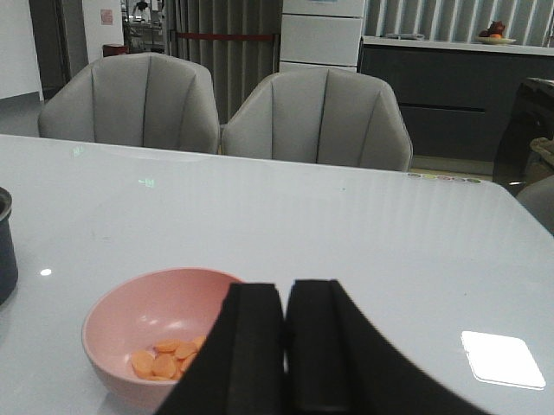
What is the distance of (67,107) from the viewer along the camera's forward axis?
3.769 feet

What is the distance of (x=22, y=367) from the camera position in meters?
0.345

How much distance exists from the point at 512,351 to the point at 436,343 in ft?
0.222

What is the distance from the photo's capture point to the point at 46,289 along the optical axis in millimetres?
439

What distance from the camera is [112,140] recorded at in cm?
121.7

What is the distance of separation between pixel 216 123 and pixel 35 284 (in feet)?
2.357

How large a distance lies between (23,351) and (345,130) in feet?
3.014

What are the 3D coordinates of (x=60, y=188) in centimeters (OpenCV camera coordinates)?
(-34.9, -1.4, 69.8)

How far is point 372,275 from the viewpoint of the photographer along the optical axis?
0.502 m

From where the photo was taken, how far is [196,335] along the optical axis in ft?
1.243

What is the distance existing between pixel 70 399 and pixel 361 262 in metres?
0.340

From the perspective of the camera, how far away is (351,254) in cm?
54.6

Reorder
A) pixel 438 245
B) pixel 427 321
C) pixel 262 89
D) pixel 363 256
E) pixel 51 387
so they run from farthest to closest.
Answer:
1. pixel 262 89
2. pixel 438 245
3. pixel 363 256
4. pixel 427 321
5. pixel 51 387

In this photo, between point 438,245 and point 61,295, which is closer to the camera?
point 61,295

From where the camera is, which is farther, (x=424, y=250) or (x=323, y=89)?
(x=323, y=89)

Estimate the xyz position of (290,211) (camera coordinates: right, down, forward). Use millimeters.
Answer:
(24, 22, 660)

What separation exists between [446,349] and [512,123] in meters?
1.883

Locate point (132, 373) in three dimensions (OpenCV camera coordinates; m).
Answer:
(-0.111, 0.138, 0.337)

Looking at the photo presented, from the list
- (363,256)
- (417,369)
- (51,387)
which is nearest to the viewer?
(417,369)

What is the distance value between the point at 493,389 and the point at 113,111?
113.6 cm

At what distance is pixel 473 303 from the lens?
46.1 cm

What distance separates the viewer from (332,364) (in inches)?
3.29

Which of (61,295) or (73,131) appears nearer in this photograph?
(61,295)
